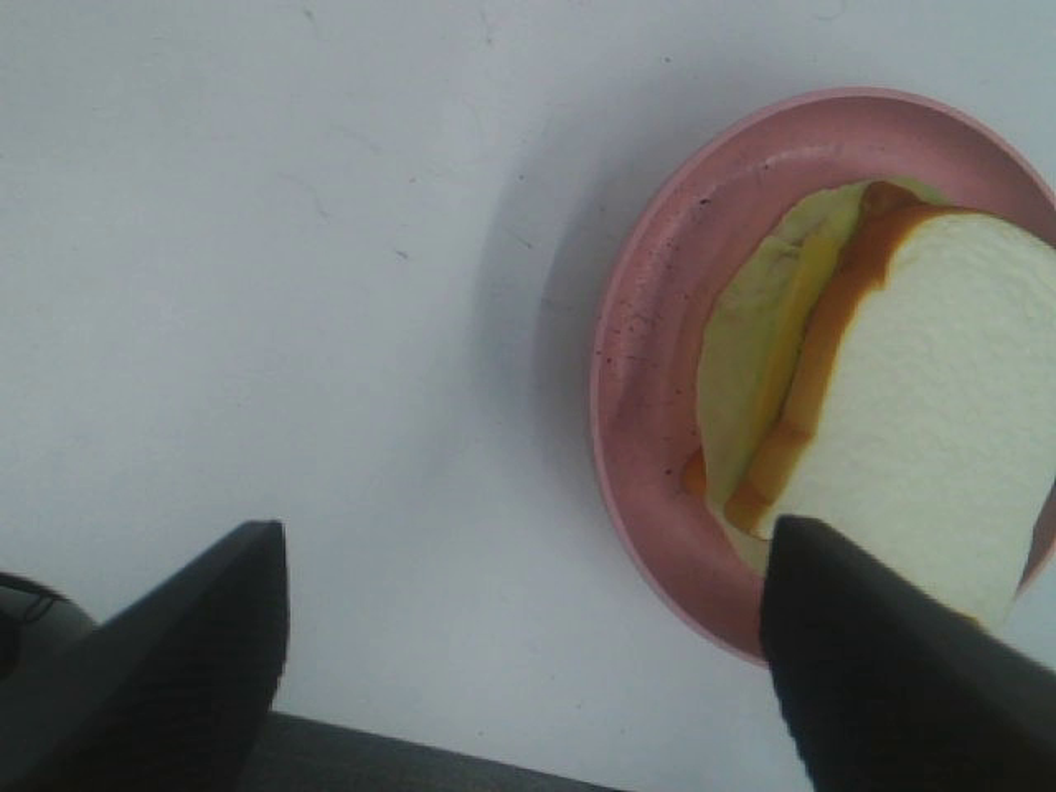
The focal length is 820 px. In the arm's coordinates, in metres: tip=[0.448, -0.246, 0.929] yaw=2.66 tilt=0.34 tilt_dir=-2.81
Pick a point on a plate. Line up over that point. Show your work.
Plate: pixel (660, 414)
Where the gripper would land: (396, 393)
Gap right in the image ≈ 0.098 m
Gap up in the image ≈ -0.010 m
Image right, in the arm's axes = (cos(yaw), sin(yaw)) = (cos(2.66), sin(2.66)) = (-0.886, 0.463)
Image up, in the arm's axes = (-sin(yaw), cos(yaw)) = (-0.463, -0.886)
Move = gap right × image right + gap up × image up = 0.098 × (-0.886, 0.463) + (-0.010) × (-0.463, -0.886) = (-0.082, 0.054) m
Target = tip + move = (0.448, -0.246) + (-0.082, 0.054) = (0.366, -0.192) m
Distance to move = √((-0.082)² + 0.054²) = 0.098 m
Already lined up (within 0.02 m)? 0.098 ≥ 0.02, so no
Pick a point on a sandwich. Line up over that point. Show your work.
Sandwich: pixel (924, 398)
Where the gripper would land: (396, 393)
Gap right in the image ≈ 0.171 m
Gap up in the image ≈ 0.003 m
Image right, in the arm's axes = (cos(yaw), sin(yaw)) = (cos(2.66), sin(2.66)) = (-0.886, 0.463)
Image up, in the arm's axes = (-sin(yaw), cos(yaw)) = (-0.463, -0.886)
Move = gap right × image right + gap up × image up = 0.171 × (-0.886, 0.463) + 0.003 × (-0.463, -0.886) = (-0.153, 0.077) m
Target = tip + move = (0.448, -0.246) + (-0.153, 0.077) = (0.295, -0.169) m
Distance to move = √((-0.153)² + 0.077²) = 0.171 m
Already lined up (within 0.02 m)? 0.171 ≥ 0.02, so no
